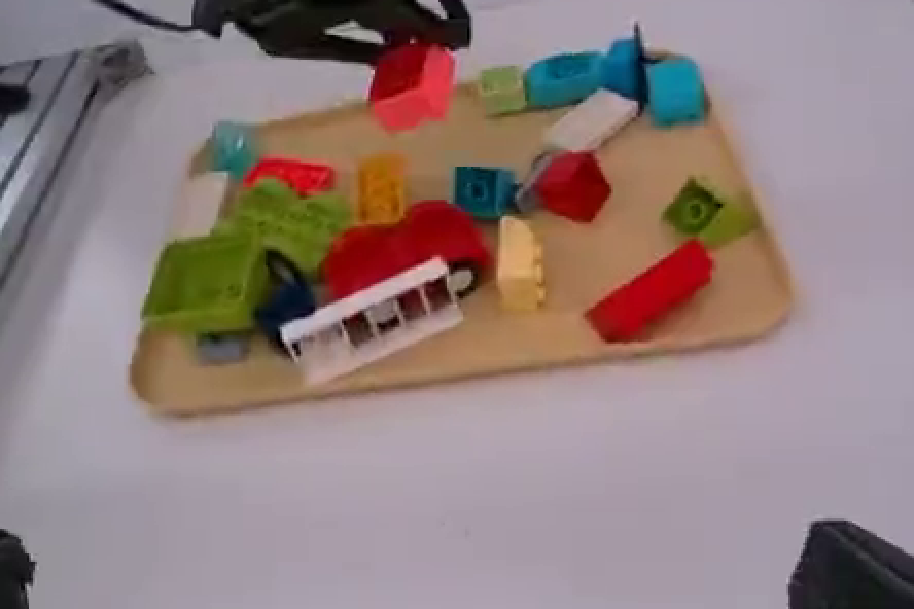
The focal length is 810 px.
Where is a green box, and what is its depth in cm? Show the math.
Location: (208, 280)
Opposite edges: (151, 283), (266, 283)
Size in the image = 266 − 151 = 115 px
Actual size ≈ 7.2 cm
Depth = focal length × actual size ÷ size in the image = 810 × 7.2 ÷ 115 = 50.7 cm
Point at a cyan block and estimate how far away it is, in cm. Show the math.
Location: (565, 79)
Opposite edges: (525, 83), (601, 77)
Size in the image = √((601 − 525)² + (83 − 77)²) = 76 px
Actual size ≈ 5.3 cm
Depth = focal length × actual size ÷ size in the image = 810 × 5.3 ÷ 76 = 56.5 cm
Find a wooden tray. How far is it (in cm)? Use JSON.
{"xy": [647, 161], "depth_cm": 52.5}
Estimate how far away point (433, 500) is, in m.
0.397
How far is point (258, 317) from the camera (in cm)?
46.5
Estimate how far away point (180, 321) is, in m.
0.462
